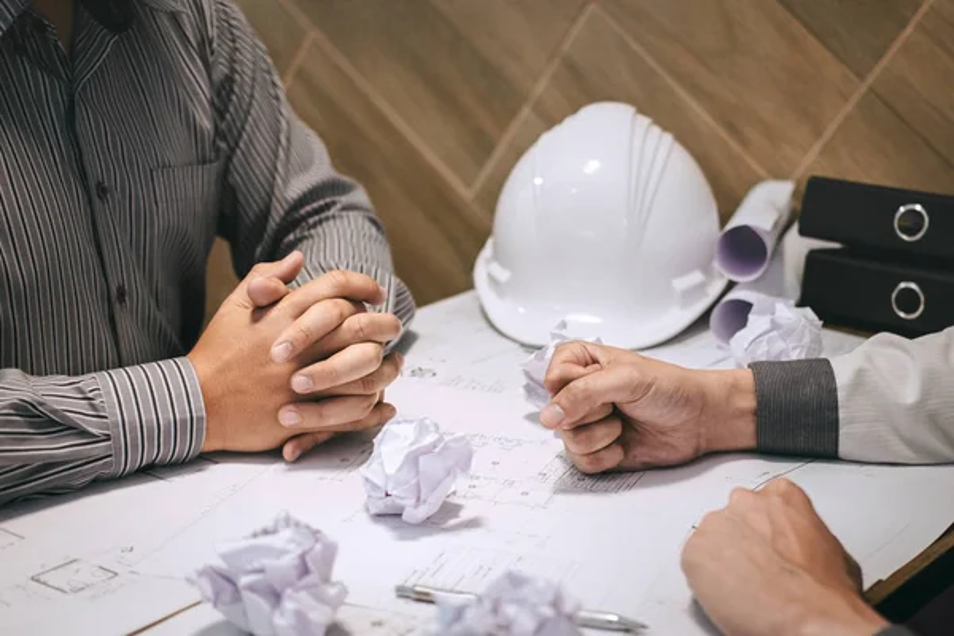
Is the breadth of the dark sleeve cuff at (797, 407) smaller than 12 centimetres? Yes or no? yes
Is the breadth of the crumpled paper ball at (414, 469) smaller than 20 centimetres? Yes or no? yes
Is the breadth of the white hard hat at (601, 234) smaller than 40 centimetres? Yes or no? yes
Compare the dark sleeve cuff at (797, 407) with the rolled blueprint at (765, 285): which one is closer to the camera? the dark sleeve cuff
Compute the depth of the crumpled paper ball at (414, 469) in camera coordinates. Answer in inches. Approximately 47.4 inches.
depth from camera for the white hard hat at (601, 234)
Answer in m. 1.540 metres, roughly.
